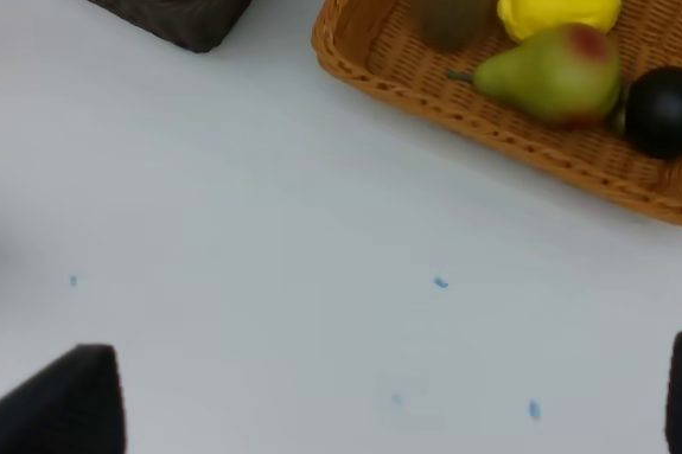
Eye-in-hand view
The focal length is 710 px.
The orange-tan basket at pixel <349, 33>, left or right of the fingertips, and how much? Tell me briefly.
Probably 1.9 cm left.
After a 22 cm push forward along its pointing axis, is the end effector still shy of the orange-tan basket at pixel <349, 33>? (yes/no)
yes
